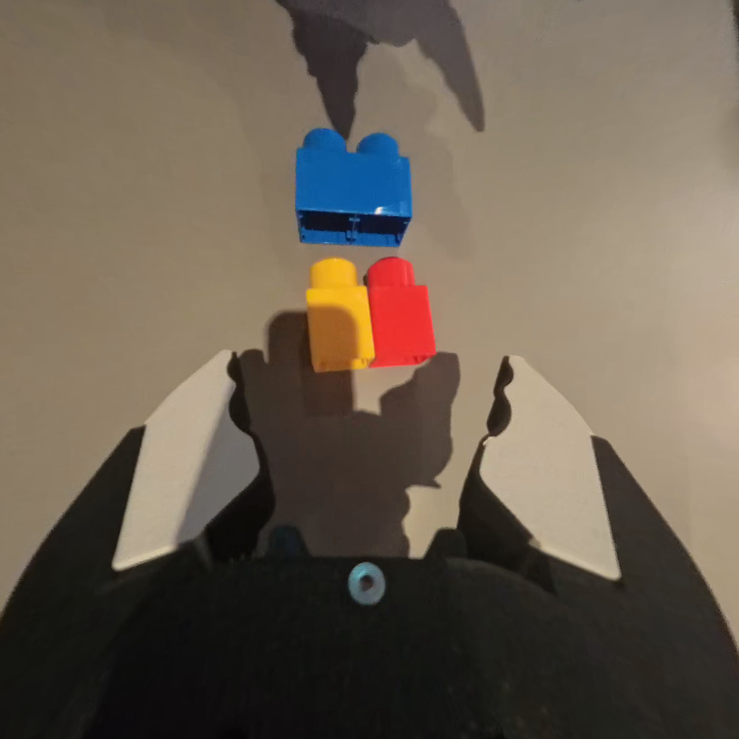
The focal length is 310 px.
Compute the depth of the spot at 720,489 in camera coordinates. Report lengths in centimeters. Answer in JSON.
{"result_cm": 20.3}
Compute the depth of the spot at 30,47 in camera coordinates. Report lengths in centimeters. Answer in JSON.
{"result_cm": 18.9}
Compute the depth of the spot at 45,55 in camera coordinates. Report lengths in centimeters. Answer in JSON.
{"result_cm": 19.0}
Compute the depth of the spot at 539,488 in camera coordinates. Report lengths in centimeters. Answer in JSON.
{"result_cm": 6.9}
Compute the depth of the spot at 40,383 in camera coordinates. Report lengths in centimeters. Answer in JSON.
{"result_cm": 16.0}
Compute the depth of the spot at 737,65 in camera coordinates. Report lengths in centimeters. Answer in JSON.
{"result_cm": 27.6}
